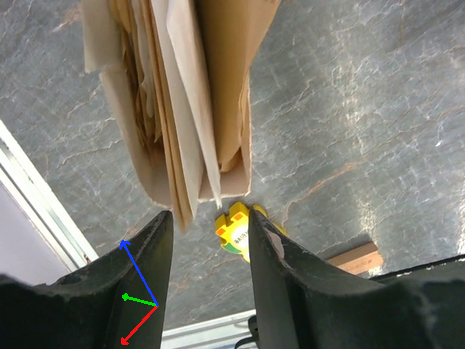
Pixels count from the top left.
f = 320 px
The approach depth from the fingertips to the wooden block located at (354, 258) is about 6.9 cm.
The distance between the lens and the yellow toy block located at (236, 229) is 31.7 cm.
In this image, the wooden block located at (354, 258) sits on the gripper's right.
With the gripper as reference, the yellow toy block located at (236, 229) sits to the right.
